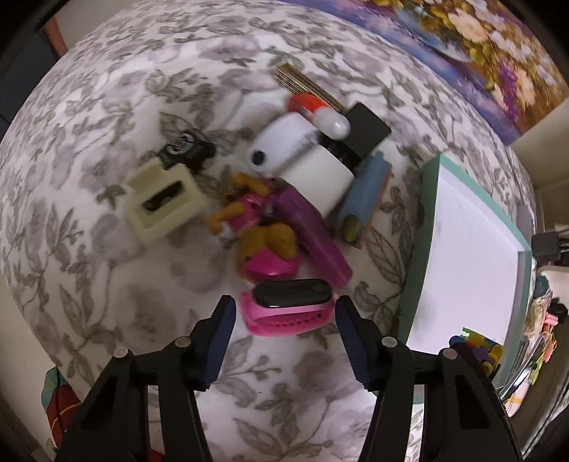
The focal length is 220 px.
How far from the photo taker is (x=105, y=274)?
0.139m

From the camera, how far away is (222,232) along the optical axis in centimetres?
15.7

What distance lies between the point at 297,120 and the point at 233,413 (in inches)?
9.05

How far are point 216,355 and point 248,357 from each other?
0.268ft

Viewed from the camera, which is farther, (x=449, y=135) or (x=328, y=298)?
(x=449, y=135)

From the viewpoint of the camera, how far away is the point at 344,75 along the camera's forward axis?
0.633 feet

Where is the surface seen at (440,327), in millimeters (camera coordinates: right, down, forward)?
(159, 85, 167)

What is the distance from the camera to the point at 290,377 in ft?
0.488

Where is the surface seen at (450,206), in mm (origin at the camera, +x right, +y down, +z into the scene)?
(181, -41, 185)

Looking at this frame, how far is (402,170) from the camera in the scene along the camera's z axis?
0.605 ft

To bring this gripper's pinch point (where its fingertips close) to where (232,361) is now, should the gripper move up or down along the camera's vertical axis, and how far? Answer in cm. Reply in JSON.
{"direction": "down", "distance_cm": 5.5}

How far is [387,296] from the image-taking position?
0.167m

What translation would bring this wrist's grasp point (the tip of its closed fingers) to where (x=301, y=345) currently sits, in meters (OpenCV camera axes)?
(0.014, 0.042, 0.023)

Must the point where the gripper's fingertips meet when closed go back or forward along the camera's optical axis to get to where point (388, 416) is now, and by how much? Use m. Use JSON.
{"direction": "back", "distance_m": 0.090}

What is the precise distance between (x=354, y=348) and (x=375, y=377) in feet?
0.066

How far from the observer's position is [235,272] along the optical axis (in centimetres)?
15.5

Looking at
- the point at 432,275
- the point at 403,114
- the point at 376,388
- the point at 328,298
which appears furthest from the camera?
the point at 403,114

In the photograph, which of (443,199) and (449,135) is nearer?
(443,199)

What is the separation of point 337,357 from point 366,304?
1.93 inches

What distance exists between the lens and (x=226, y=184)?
162 mm

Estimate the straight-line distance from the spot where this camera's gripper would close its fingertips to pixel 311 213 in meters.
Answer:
0.058

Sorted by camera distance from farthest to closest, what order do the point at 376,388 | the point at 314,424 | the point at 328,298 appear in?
1. the point at 314,424
2. the point at 328,298
3. the point at 376,388

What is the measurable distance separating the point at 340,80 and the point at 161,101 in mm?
196

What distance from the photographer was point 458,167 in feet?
0.523

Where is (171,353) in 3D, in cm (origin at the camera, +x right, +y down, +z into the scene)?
(-4.1, 4.0, 6.5)
